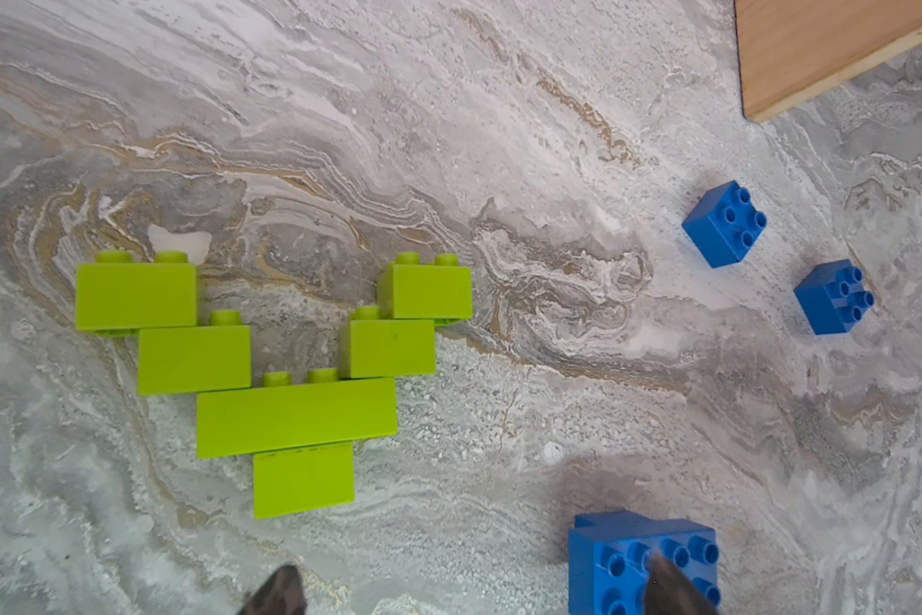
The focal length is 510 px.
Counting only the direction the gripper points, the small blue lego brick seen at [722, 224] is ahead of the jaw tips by 0.197 m.
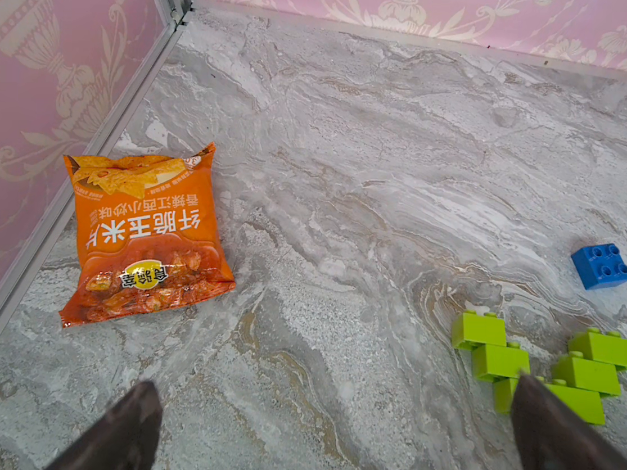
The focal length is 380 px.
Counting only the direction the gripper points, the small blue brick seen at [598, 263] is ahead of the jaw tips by 0.204 m.
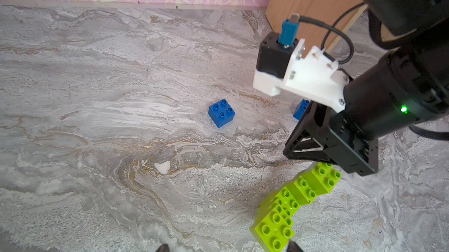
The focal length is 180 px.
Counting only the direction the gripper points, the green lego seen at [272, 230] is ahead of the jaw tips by 0.061 m.
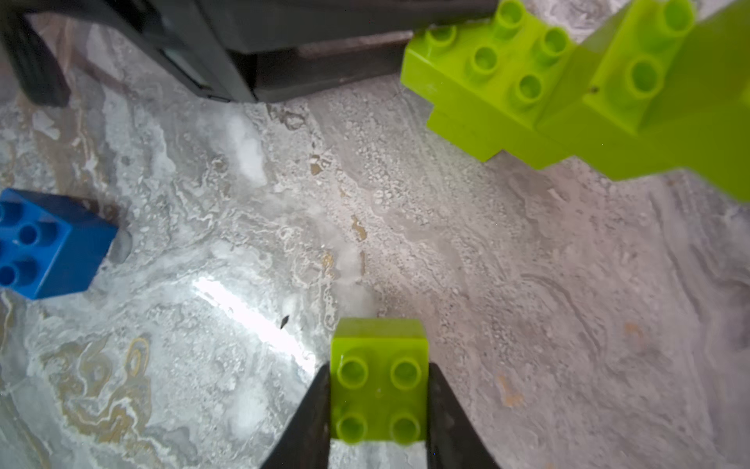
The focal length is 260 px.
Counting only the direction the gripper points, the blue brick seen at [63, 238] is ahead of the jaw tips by 0.027 m.
